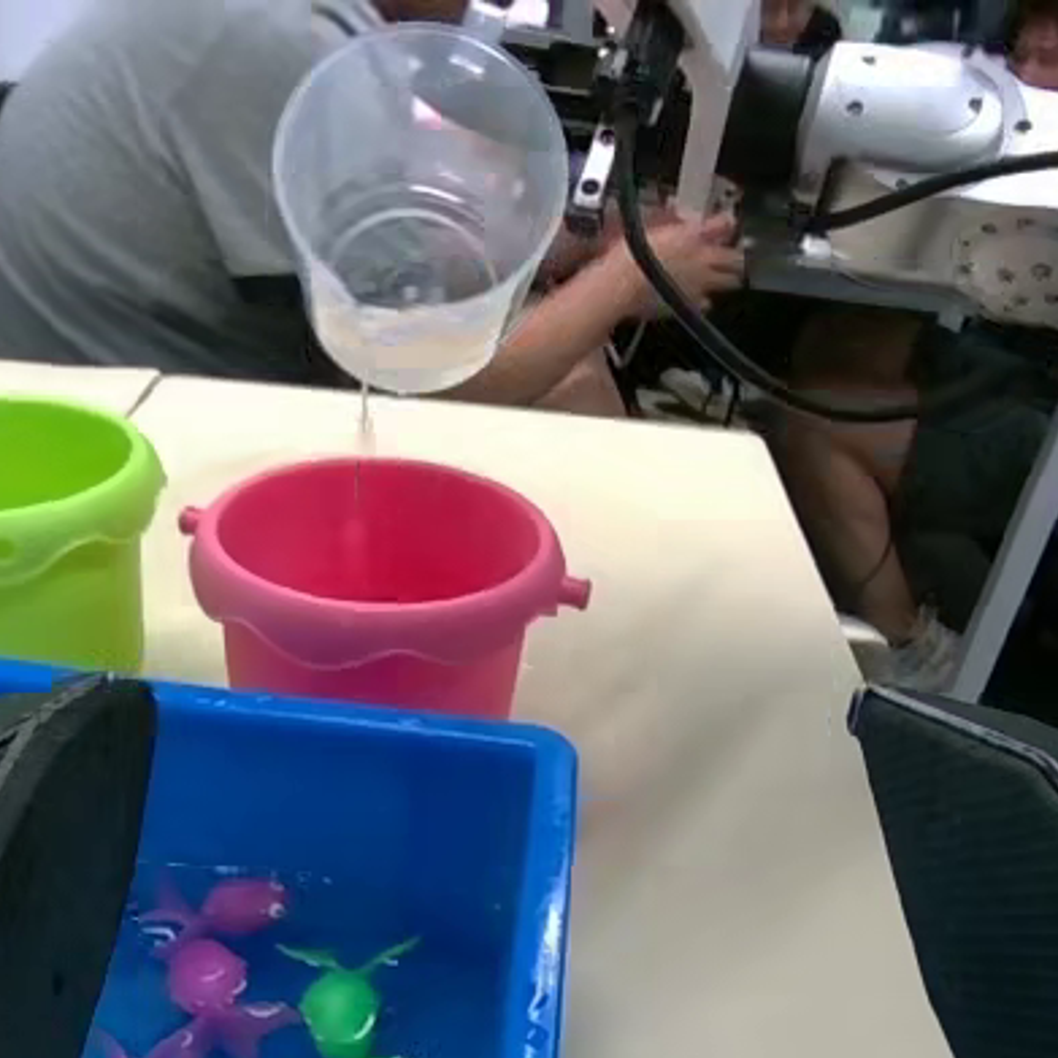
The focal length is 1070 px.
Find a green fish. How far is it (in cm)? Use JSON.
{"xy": [342, 1002], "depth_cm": 25.2}
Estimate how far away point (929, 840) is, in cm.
8.5
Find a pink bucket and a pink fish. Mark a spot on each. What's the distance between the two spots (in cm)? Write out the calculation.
Pink bucket: pixel (391, 583), depth ≈ 39.3 cm
Pink fish: pixel (242, 907), depth ≈ 28.3 cm
Offset across the image ≈ 9.8 cm
Depth offset = 39.3 - 28.3 = 11.0 cm
Total distance = sqrt(offset across the image^2 + depth offset^2) = sqrt(9.8^2 + 11.0^2) = 14.7 cm
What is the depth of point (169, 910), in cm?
28.6
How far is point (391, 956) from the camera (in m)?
0.285
